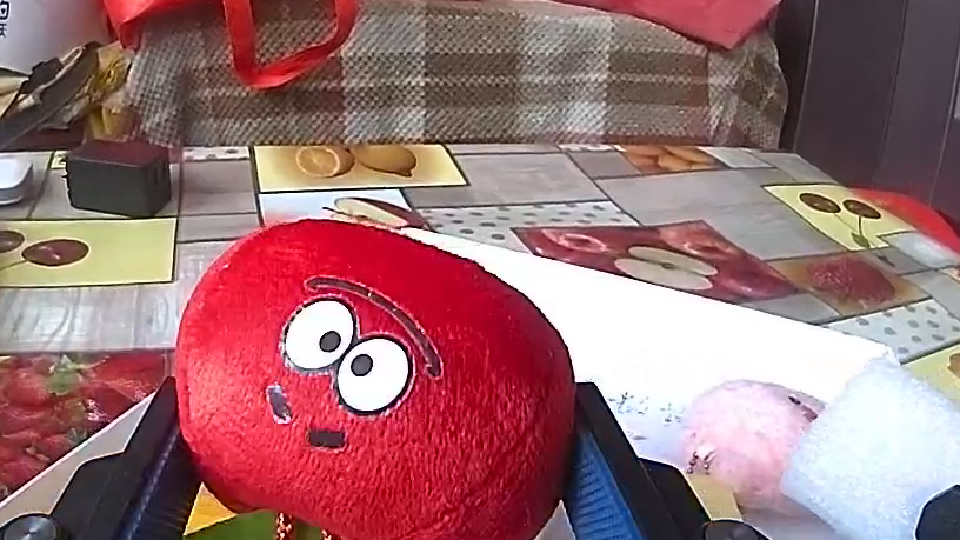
Which of the white foam block at (x=886, y=444) or the red apple plush at (x=375, y=391) would a right-to-left scan of the image pass over second?
The red apple plush.
In the camera image, is it false that the pink plush at (x=741, y=428) isn't on the red apple plush at (x=375, y=391)'s right?
Yes.
Towing the pink plush at (x=741, y=428) and the red apple plush at (x=375, y=391) away from the lens together, is the red apple plush at (x=375, y=391) the trailing one?
Yes.
To put the white foam block at (x=886, y=444) dead centre, is aiming the camera a bit more to the left the correct fix?
No.
With equal real widths, which would appear narrower in the image: the pink plush at (x=741, y=428) or the red apple plush at (x=375, y=391)?
The pink plush.
In normalised coordinates running from -1 at the left edge to +1 at the right edge, is the pink plush at (x=741, y=428)'s horizontal coordinate negative or positive?
Positive.
